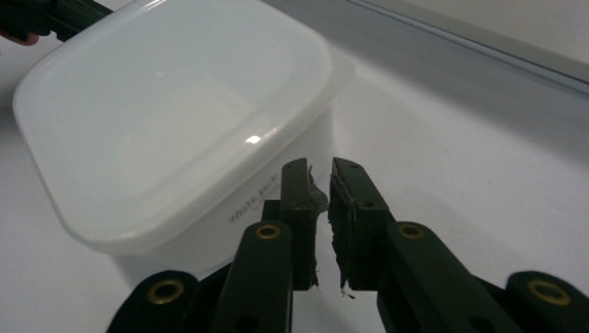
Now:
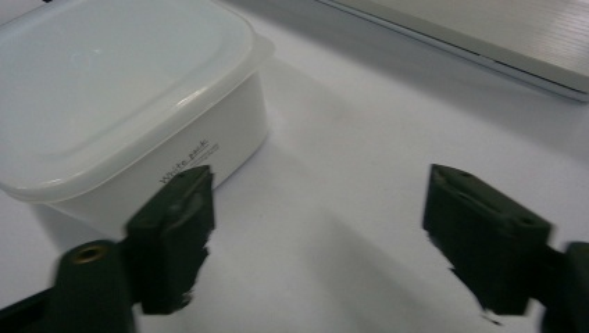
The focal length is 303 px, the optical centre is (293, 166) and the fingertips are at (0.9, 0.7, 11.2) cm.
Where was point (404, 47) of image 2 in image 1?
[486, 69]
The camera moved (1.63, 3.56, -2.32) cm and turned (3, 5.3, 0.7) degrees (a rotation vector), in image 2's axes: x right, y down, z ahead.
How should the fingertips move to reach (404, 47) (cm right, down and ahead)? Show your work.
In image 1: (486, 69)
Lens distortion: small
Corrected for the turn = (486, 69) rotated by (-3, -5.3, -0.7) degrees = (445, 89)
Shift in y = 89 - 47 = 42 px
Pixels from centre = 89 - 166 = -77 px
Depth = (focal length * move down - pixels from centre * move ahead) / shift = (303 * 3.56 - (-77) * (-2.32)) / 42 = (1078.68 - 178.64) / 42 = 900.04 / 42 = 21.4 cm
Right of the camera = (x - centre x) * depth / focal length = (404 - 293) * 21.4 / 303 = 7.8 cm
Down from the camera = (y - centre y) * depth / focal length = (47 - 166) * 21.4 / 303 = -8.4 cm
From the fingertips = (right, down, depth) - fingertips = (7.8, -8.4, 21.4) - (0.9, 0.7, 11.2) = (6.9, -9.1, 10.2) cm
Between the fingers? no
